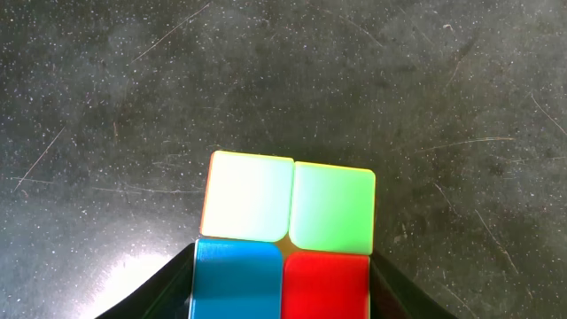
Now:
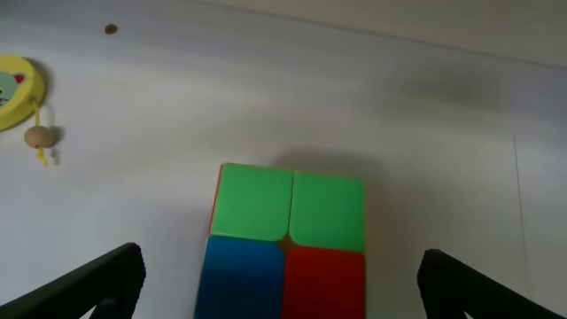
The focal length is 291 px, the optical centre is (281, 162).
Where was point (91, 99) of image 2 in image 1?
out of view
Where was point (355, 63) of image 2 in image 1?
out of view
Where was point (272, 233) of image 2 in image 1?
moved
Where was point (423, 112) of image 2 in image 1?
out of view
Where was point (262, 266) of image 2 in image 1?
moved
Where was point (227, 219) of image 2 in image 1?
moved
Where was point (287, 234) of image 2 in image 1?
moved
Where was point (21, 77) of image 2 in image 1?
out of view
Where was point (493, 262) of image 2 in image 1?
out of view
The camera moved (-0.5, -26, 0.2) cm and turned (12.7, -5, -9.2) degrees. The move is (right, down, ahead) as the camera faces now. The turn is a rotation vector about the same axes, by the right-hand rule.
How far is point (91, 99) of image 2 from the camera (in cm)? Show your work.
Match in image 1: out of view, so can't triangulate
Estimated depth ≈ 16.6 cm
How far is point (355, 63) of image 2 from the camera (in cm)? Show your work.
Match in image 1: out of view, so can't triangulate
Estimated depth ≈ 18.3 cm
